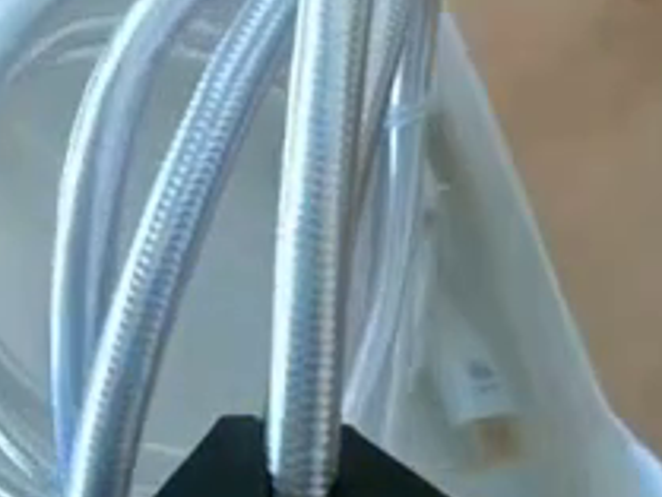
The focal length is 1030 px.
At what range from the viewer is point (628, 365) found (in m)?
0.278

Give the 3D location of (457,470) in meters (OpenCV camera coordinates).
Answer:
(0.031, 0.055, 0.260)

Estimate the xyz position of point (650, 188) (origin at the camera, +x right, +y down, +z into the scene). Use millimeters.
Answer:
(85, -16, 291)

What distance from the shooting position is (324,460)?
0.298 feet

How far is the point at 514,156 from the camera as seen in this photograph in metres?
0.295

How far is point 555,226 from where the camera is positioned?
28.9cm

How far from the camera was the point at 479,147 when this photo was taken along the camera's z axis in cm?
24.0

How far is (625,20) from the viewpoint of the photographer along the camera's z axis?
30.4cm

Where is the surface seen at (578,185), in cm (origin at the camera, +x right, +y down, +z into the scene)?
(6.6, -1.7, 29.2)

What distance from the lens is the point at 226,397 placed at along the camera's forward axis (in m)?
0.276

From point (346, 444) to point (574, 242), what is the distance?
7.77 inches

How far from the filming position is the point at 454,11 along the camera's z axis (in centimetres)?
30.7

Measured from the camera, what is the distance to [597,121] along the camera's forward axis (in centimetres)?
29.6
